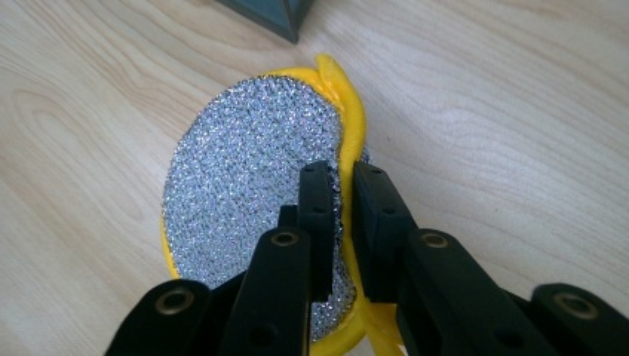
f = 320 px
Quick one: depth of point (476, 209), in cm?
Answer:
About 16.5 cm.
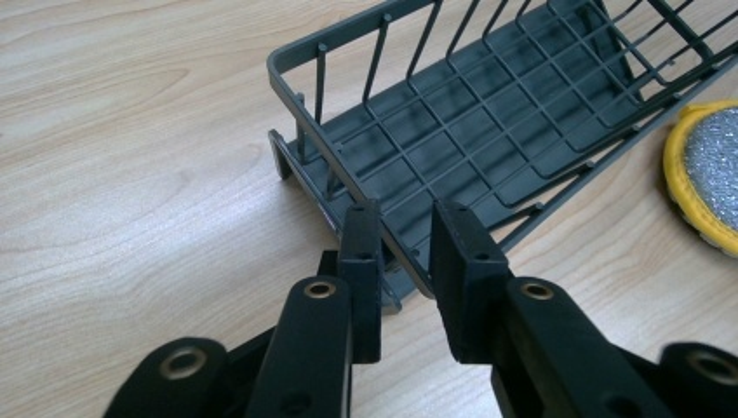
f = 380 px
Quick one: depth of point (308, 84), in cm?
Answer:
About 23.5 cm.
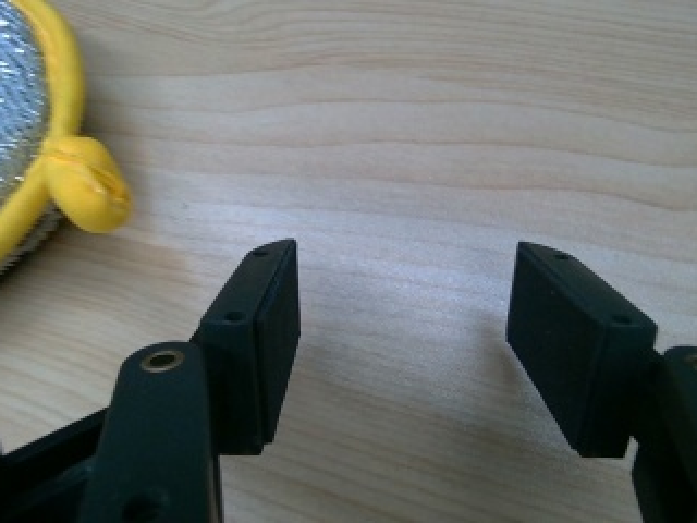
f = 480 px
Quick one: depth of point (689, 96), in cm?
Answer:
About 13.9 cm.
